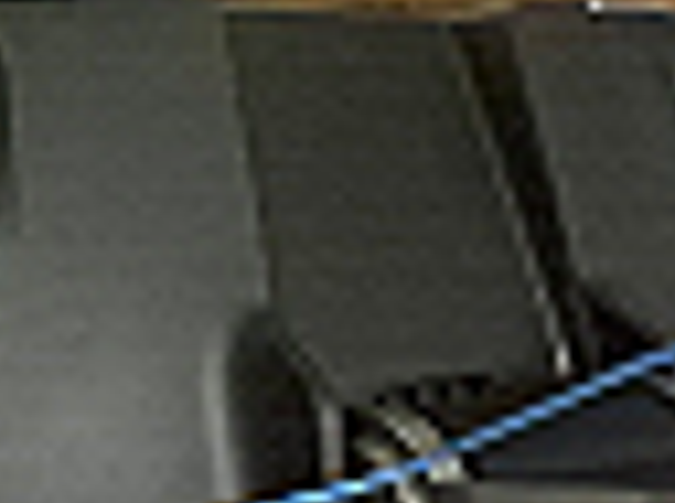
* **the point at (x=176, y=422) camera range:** 446 mm
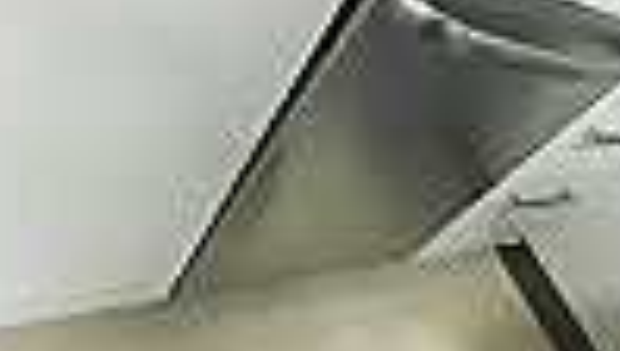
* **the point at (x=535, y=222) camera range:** 1554 mm
